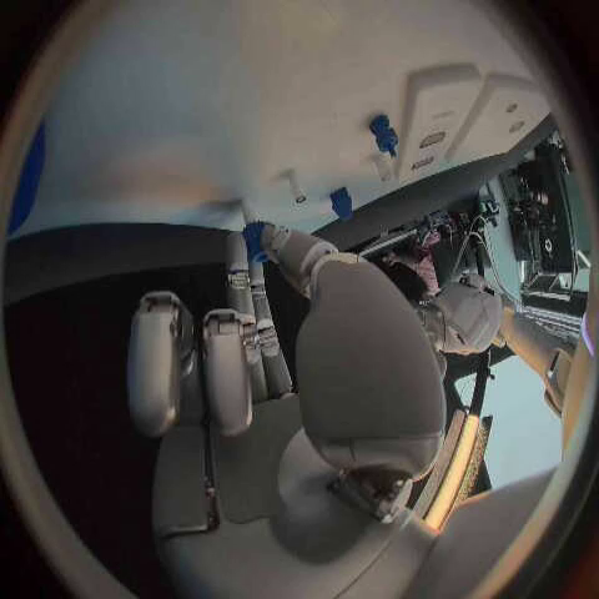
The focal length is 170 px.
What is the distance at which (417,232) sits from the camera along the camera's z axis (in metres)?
1.151

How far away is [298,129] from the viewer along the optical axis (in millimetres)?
75

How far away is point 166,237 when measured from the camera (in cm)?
11.6

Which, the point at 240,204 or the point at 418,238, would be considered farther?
the point at 418,238

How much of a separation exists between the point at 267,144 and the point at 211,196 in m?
0.049

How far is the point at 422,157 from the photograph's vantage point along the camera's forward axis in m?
0.108

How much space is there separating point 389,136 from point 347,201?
0.081 m

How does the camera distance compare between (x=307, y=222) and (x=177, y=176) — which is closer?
(x=177, y=176)

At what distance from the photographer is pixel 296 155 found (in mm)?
94

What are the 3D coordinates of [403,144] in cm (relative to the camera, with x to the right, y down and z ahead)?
(8.4, -9.6, 9.2)

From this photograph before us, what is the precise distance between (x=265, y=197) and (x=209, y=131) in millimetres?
75

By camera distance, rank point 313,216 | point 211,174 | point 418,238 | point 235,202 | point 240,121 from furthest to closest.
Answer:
point 418,238 → point 313,216 → point 235,202 → point 211,174 → point 240,121

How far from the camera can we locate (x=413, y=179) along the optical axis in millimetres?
161

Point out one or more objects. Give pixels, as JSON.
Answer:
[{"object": "board", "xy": [250, 112]}]

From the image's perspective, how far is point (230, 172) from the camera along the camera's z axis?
8.7 cm

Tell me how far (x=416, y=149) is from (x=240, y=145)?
0.136 m

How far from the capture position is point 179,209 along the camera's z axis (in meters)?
0.092

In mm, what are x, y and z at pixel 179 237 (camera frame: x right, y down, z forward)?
(-105, -45, 128)
